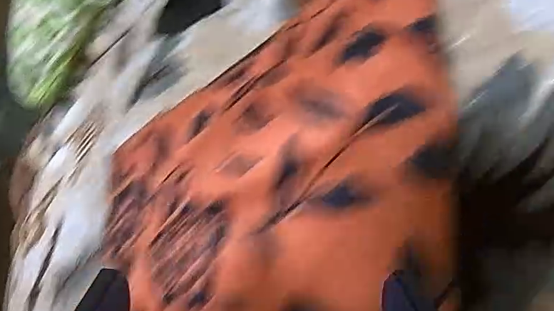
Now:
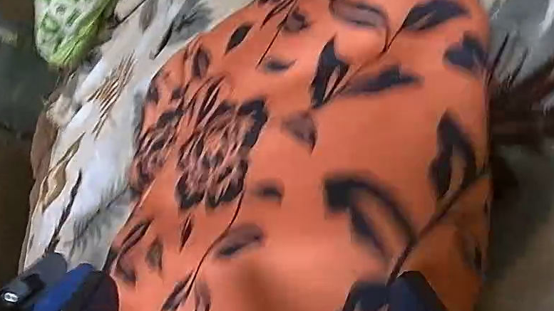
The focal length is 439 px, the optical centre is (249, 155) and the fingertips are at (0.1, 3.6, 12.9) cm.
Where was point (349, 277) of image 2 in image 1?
out of view
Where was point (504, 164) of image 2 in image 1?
[478, 272]
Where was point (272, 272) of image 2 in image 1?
out of view
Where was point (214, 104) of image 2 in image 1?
[179, 202]
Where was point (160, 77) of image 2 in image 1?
[130, 150]
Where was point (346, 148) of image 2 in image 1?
[308, 265]
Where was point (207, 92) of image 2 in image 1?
[174, 182]
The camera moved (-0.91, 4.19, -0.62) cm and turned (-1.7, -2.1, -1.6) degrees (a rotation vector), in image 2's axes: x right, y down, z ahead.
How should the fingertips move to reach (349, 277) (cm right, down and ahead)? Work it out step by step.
Same point in image 1: out of view, so can't triangulate
Depth by eye ≈ 14.1 cm
Right of the camera ≈ 3.3 cm
Down from the camera ≈ 4.1 cm
From the fingertips = (right, down, depth) - fingertips = (3.3, 4.1, 14.1) - (0.1, 3.6, 12.9) = (3.2, 0.5, 1.2) cm
Between the fingers? maybe
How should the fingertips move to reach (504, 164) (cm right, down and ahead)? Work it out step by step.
Same point in image 1: (478, 272)
Lens distortion: too large to triangulate
Depth by eye ≈ 16.4 cm
Right of the camera ≈ 10.8 cm
Down from the camera ≈ 0.4 cm
From the fingertips = (right, down, depth) - fingertips = (10.8, 0.4, 16.4) - (0.1, 3.6, 12.9) = (10.7, -3.2, 3.5) cm
Between the fingers? no
